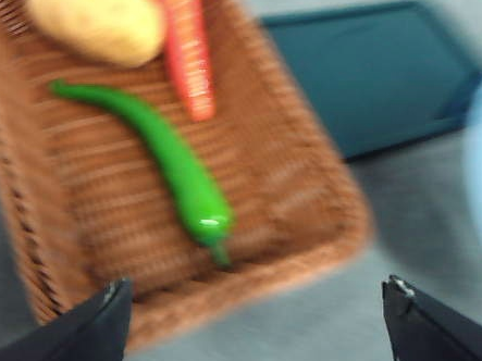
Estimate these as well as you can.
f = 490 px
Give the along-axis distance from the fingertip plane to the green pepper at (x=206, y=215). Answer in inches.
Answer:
6.6 in.
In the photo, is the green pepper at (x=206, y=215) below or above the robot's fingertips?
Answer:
Above.
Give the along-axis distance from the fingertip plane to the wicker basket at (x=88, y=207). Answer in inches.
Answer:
7.3 in.
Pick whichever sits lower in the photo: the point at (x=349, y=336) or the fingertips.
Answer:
The point at (x=349, y=336).
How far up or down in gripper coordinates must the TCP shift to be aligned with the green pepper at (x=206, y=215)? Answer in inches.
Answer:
Down by 1.9 in.
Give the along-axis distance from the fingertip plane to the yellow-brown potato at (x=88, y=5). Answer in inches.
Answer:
10.0 in.
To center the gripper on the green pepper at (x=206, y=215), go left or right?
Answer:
Left.
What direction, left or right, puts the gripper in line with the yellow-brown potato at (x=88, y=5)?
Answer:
Left.
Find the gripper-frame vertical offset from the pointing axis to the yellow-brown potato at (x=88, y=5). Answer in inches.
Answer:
Up by 2.9 in.
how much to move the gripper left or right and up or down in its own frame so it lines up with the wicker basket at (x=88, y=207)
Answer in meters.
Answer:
Left by 0.112 m, down by 0.050 m.
